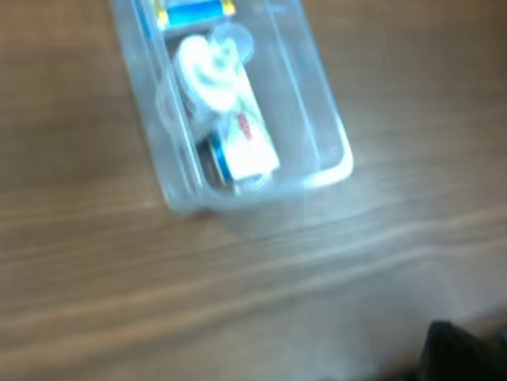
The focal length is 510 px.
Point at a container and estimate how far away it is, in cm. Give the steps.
Position in the image: (292, 94)
Opposite edges: (126, 60), (301, 10)
Size in the image = sqrt((301 - 126)^2 + (60 - 10)^2) = 182 px
Actual size ≈ 15.8 cm
Depth = focal length * actual size / size in the image = 510 * 15.8 / 182 = 44.3 cm
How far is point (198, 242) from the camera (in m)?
0.433
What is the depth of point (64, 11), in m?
0.451
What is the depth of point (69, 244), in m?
0.400
